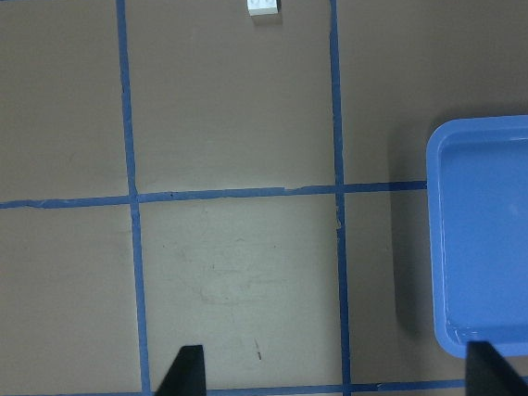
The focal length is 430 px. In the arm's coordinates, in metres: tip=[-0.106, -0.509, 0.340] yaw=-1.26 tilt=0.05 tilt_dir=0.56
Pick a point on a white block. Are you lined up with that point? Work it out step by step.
White block: pixel (262, 2)
Going straight down, the gripper lands at: (313, 231)
Offset right in the image ≈ -0.055 m
Offset up in the image ≈ 0.259 m
Image right, in the arm's axes = (cos(yaw), sin(yaw)) = (cos(-1.26), sin(-1.26)) = (0.306, -0.952)
Image up, in the arm's axes = (-sin(yaw), cos(yaw)) = (0.952, 0.306)
Move = offset right * image right + offset up * image up = -0.055 * (0.306, -0.952) + 0.259 * (0.952, 0.306) = (0.230, 0.132) m
Target = tip + move = (-0.106, -0.509) + (0.230, 0.132) = (0.124, -0.377) m
Length of the move = sqrt(0.230^2 + 0.132^2) = 0.265 m
Lined up (within 0.02 m)? 0.265 >= 0.02, so no
